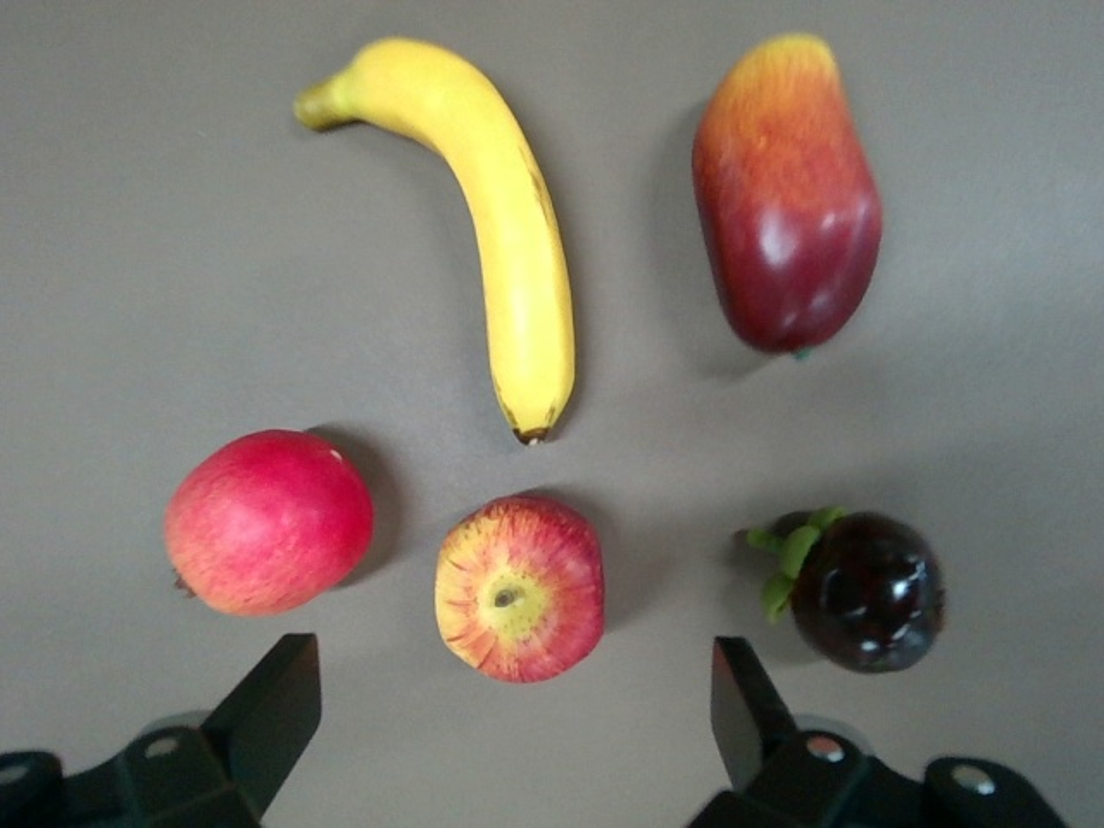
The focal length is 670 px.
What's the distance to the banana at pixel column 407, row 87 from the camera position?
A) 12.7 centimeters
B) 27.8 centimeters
B
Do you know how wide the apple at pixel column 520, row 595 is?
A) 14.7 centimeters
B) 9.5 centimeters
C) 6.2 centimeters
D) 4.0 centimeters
C
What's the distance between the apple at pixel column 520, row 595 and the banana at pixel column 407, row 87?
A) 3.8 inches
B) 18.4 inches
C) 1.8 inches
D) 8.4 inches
D
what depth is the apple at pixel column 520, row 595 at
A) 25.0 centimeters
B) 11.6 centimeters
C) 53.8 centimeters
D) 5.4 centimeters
A
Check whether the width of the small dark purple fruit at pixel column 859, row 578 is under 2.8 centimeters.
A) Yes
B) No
B
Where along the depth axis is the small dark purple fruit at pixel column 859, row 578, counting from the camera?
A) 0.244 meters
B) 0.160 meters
A
